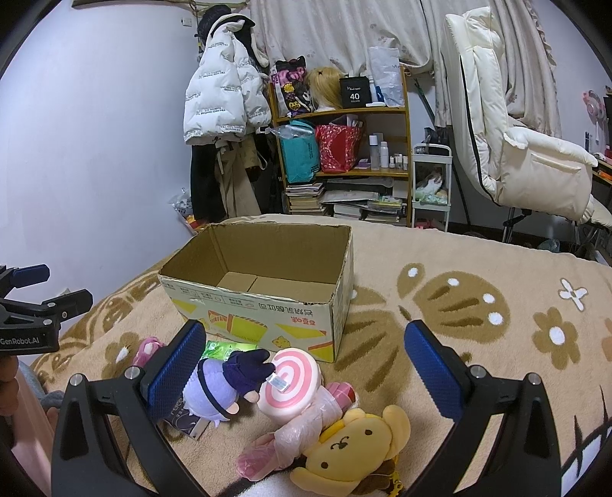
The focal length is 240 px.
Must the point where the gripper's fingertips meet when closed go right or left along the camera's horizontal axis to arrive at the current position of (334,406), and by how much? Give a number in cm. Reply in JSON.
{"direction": "right", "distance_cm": 2.6}

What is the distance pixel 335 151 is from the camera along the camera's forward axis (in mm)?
1109

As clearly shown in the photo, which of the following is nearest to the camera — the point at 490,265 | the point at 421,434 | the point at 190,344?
the point at 190,344

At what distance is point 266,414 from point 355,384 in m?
0.110

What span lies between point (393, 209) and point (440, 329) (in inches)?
38.90

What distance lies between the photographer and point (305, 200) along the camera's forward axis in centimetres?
128.5

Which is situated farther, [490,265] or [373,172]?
[373,172]

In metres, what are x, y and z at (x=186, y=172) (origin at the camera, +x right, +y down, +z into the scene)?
(-0.750, -0.512, 1.288)

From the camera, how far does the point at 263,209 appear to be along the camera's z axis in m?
1.378

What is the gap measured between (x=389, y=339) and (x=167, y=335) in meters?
0.340

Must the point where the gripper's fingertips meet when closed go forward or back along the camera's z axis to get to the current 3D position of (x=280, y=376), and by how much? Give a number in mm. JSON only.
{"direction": "forward", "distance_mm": 83}

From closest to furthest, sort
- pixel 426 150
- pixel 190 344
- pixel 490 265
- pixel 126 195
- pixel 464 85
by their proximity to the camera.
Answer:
pixel 190 344, pixel 490 265, pixel 464 85, pixel 426 150, pixel 126 195

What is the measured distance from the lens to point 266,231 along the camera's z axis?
36.1 cm

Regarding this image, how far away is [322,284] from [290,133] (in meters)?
0.969

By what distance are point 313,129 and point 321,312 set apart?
111.3cm

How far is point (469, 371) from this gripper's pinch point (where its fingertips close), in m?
0.089

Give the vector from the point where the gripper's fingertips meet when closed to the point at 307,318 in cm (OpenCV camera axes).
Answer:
(0.1, 2.7, 9.8)

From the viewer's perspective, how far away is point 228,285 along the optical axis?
0.413m

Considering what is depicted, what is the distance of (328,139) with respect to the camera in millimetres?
1086

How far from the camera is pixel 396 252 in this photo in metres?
0.458

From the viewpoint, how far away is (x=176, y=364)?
0.073m

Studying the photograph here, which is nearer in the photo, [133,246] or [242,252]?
[242,252]

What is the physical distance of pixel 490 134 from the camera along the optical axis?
1.639 ft

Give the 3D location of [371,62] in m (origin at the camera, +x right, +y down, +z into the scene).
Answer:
(0.316, -0.916, 0.823)

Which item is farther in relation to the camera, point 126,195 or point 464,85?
point 126,195

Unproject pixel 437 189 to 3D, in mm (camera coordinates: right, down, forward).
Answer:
(650, -317, 1007)

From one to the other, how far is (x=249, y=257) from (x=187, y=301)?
146mm
